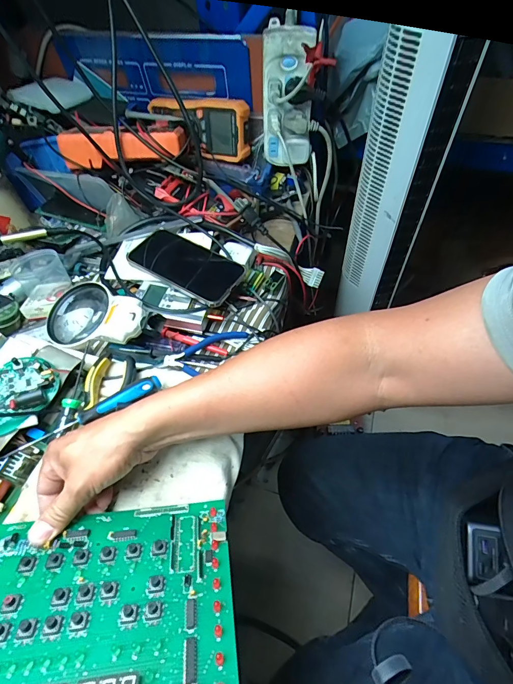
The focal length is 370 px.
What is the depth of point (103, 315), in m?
0.453
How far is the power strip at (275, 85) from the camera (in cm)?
55.1
